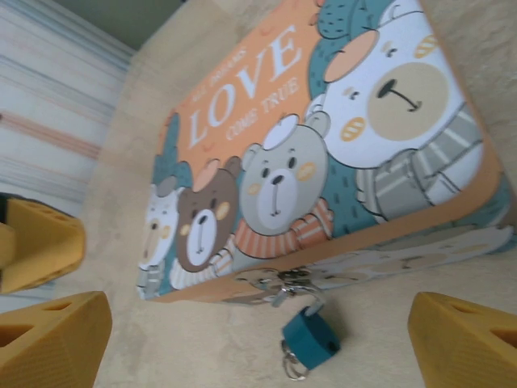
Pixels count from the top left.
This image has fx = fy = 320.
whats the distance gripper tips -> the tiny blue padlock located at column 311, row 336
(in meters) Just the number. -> 0.067
